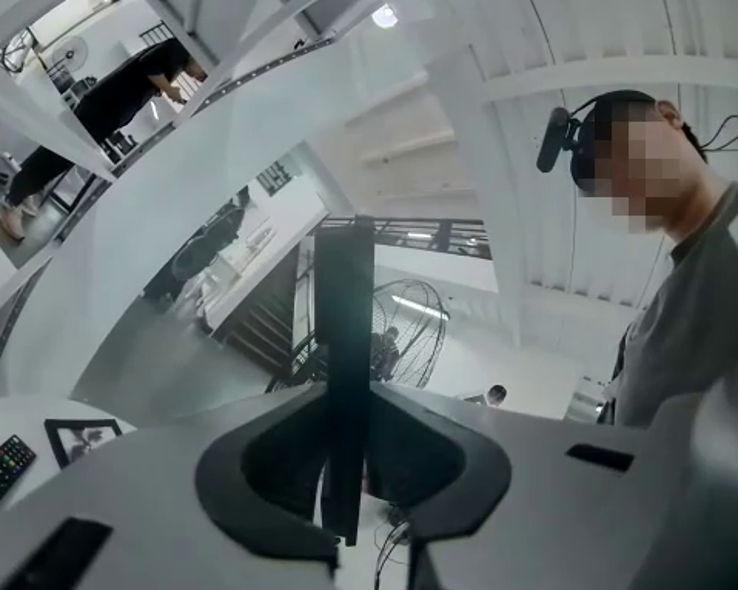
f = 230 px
Could you estimate how far the spot seen at x=345, y=319 is from the camera? Answer: 0.10 m from the camera.
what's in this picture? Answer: A wide-angle gripper view of a white table with a remote and a framed picture at the left, a person wearing a head-mounted camera at the right, and fans and other people in a white industrial-style room behind.
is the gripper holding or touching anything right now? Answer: No, there's nothing clearly held in the gripper.
Find the depth of the spot at x=556, y=330. Answer: Somewhere near 2.46 m.
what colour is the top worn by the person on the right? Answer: Dark grey
